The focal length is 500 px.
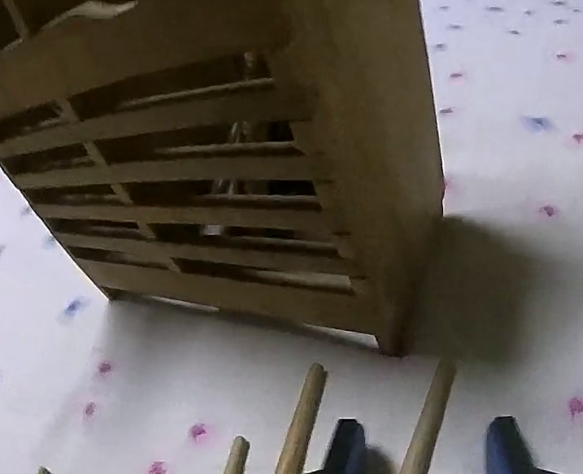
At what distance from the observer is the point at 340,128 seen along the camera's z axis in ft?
0.32

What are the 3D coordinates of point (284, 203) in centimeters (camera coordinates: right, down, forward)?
(-0.2, -0.8, 11.6)

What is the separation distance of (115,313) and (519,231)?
0.16 m

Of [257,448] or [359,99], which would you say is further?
[257,448]

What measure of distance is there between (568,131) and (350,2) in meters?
0.14

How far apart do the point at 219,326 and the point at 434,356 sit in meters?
0.08

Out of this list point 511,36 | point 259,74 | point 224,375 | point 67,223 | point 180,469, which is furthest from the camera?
point 511,36

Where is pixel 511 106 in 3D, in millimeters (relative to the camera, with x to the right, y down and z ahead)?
(99, -64, 213)

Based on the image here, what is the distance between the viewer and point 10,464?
167 mm

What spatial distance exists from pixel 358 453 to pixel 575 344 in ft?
0.22

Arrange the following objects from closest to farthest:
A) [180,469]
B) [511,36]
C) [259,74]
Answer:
[259,74]
[180,469]
[511,36]

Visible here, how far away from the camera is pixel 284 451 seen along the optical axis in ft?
0.43

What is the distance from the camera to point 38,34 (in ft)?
0.35

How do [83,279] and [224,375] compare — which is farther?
[83,279]

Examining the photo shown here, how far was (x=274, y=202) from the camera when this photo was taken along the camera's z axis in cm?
11.8

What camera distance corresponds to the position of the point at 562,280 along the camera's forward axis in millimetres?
137

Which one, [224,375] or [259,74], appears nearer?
[259,74]

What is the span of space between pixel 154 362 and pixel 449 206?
4.80 inches

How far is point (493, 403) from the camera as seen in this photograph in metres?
0.12

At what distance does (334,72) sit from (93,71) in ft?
0.19

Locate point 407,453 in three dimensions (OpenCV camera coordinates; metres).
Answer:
(0.028, 0.056, 0.118)

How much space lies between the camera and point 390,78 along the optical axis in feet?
0.38

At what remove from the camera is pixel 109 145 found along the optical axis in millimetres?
132
